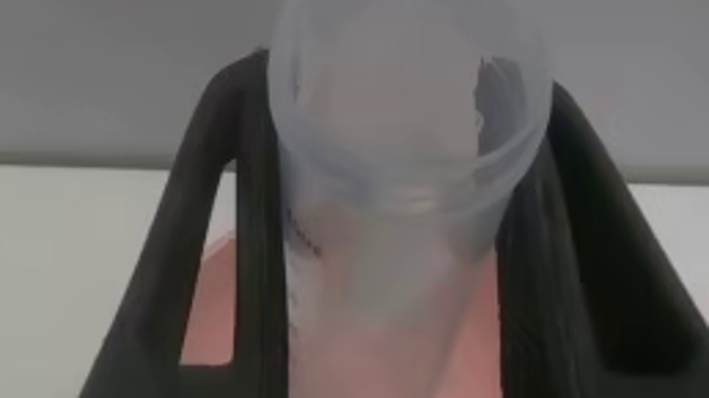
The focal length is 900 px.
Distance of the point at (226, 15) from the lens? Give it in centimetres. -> approx. 29.0 cm
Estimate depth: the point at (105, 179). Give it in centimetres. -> approx. 34.8 cm
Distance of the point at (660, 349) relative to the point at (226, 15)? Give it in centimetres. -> approx. 22.9 cm
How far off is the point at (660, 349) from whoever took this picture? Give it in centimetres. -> approx. 8.6 cm
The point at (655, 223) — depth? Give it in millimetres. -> approx. 354 mm
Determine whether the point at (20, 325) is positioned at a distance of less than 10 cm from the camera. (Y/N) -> N
